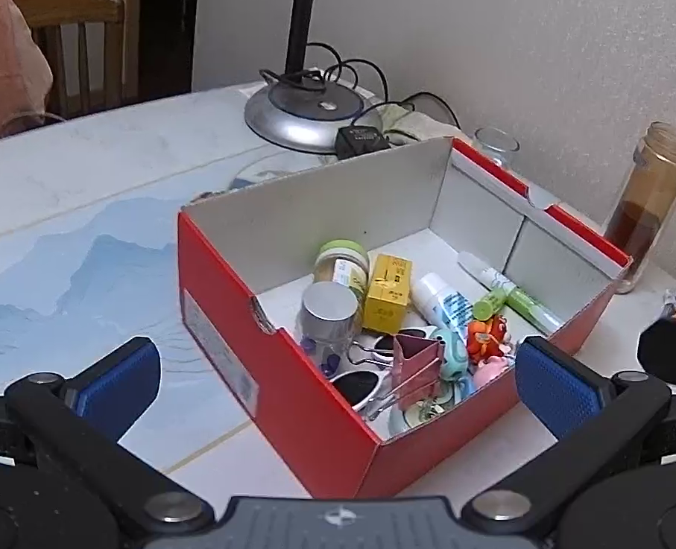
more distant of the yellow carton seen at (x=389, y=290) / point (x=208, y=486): The yellow carton seen at (x=389, y=290).
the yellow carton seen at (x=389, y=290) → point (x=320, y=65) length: 65.2 cm.
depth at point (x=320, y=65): 95.8 cm.
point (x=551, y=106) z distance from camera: 70.3 cm.
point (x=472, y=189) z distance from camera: 51.3 cm.
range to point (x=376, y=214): 50.9 cm.
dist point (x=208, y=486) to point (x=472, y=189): 35.1 cm.
